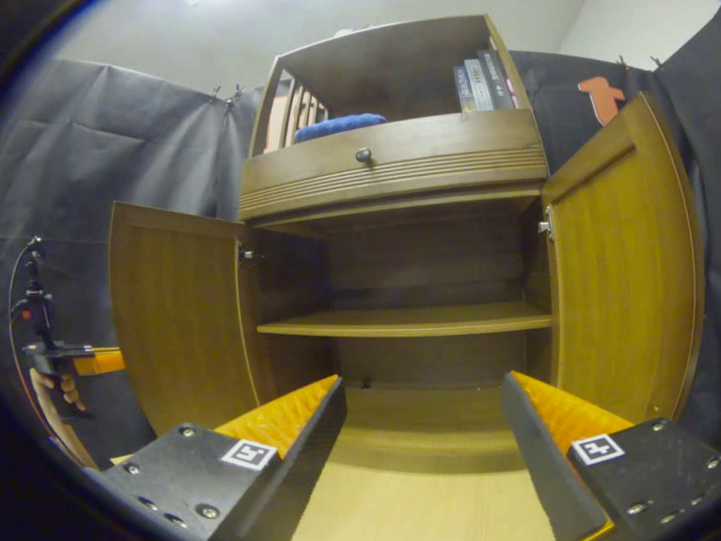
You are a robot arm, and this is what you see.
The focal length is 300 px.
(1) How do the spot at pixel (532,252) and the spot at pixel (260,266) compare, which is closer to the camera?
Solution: spot at pixel (532,252)
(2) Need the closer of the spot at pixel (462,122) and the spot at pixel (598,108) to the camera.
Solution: spot at pixel (462,122)
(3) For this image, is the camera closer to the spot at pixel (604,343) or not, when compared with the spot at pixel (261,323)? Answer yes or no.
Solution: yes
